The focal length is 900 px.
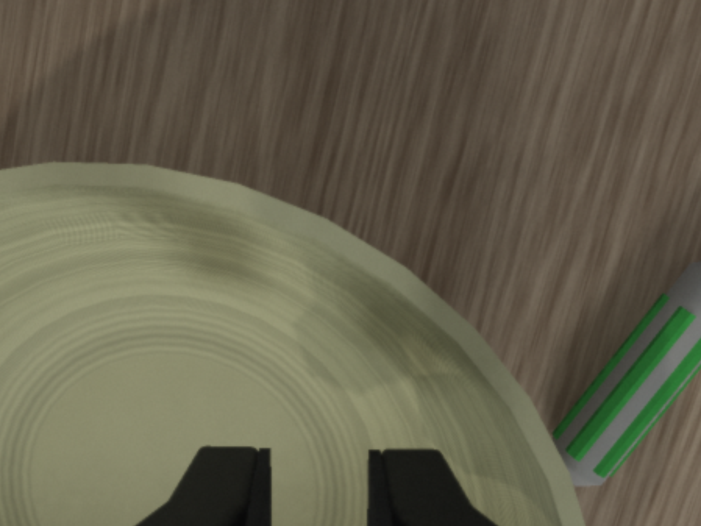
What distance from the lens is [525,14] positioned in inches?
6.32

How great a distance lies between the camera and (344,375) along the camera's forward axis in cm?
16.6

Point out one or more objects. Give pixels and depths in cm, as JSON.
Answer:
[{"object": "bowl", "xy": [74, 403], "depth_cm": 17.4}]

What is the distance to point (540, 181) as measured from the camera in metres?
0.167

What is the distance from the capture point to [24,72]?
163 millimetres

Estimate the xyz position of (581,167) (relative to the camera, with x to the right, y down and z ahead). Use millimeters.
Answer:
(42, -17, 167)

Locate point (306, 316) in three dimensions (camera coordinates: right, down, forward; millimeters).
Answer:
(-8, 9, 160)

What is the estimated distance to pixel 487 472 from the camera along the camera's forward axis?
0.149 meters

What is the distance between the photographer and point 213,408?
0.174 metres

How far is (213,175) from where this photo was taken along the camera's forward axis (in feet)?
0.549

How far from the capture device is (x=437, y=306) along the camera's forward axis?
12.1 centimetres
